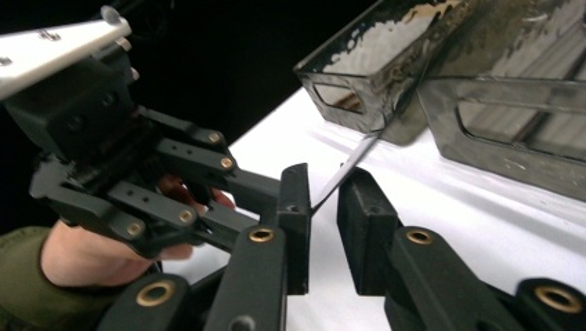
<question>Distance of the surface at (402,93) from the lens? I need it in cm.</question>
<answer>24.3 cm, roughly.</answer>
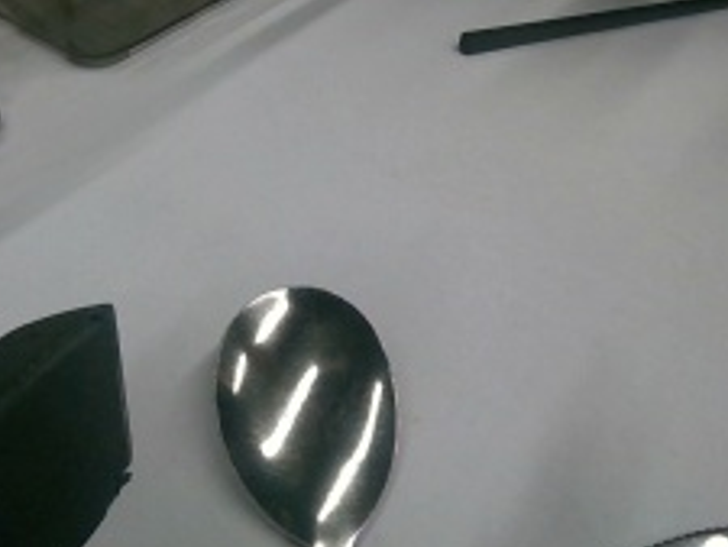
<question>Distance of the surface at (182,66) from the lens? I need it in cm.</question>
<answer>22.3 cm, roughly.</answer>
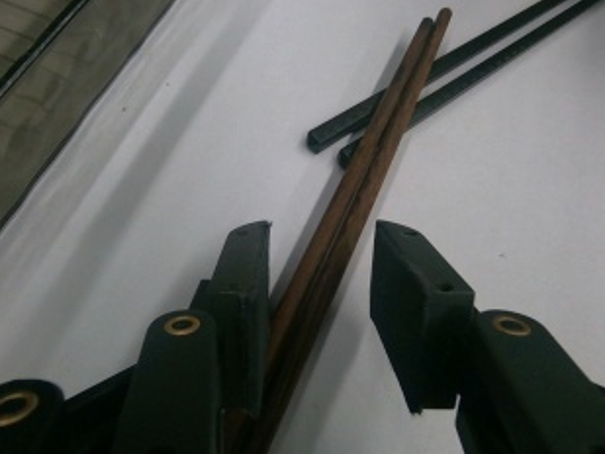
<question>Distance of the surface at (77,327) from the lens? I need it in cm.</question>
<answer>10.4 cm, roughly.</answer>
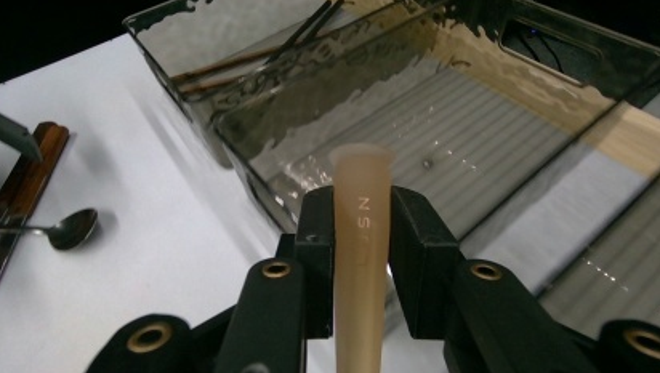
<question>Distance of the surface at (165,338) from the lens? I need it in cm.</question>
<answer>5.5 cm, roughly.</answer>
